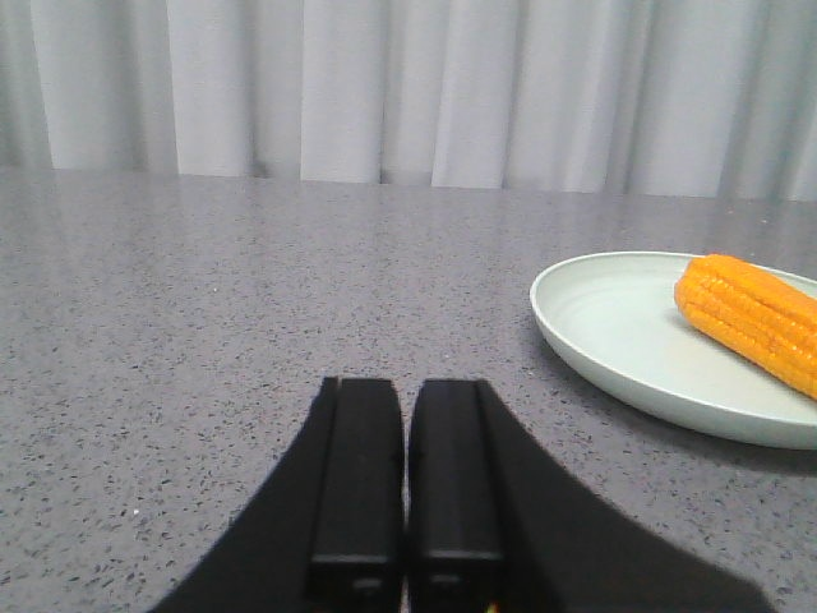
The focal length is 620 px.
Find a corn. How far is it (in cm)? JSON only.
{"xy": [730, 299], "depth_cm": 34.5}
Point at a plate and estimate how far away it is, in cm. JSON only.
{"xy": [608, 316], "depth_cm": 38.2}
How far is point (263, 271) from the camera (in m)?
0.442
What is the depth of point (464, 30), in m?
0.640
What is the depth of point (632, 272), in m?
0.420
